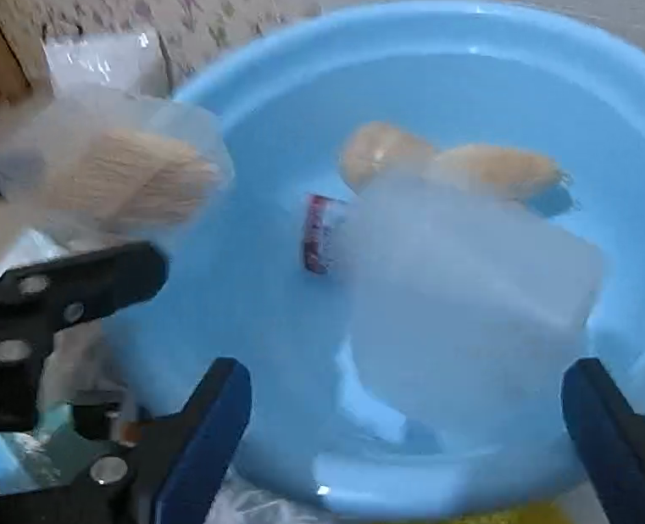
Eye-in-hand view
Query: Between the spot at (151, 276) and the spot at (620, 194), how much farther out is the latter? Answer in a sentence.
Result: Taking the spot at (151, 276) as the reference, the spot at (620, 194) is farther away by 6.4 cm.
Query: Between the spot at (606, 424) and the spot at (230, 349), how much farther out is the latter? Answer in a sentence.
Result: Taking the spot at (606, 424) as the reference, the spot at (230, 349) is farther away by 11.7 cm.
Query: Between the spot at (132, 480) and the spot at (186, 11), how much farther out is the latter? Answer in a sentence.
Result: Taking the spot at (132, 480) as the reference, the spot at (186, 11) is farther away by 93.0 cm.
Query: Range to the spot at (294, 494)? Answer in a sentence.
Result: Along the camera's viewing axis, the spot at (294, 494) is 12.1 cm out.
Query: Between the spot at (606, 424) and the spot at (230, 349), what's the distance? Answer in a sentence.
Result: The direct distance between the spot at (606, 424) and the spot at (230, 349) works out to 14.6 cm.
